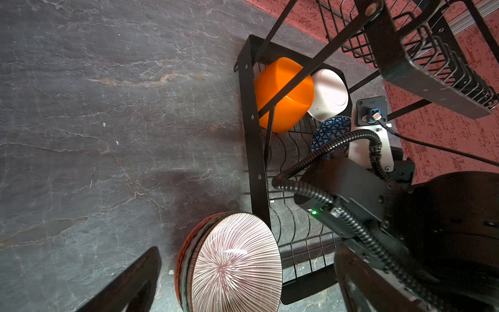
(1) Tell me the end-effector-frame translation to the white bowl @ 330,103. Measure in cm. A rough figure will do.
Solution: right 18 centimetres, up 1 centimetre, forward 32 centimetres
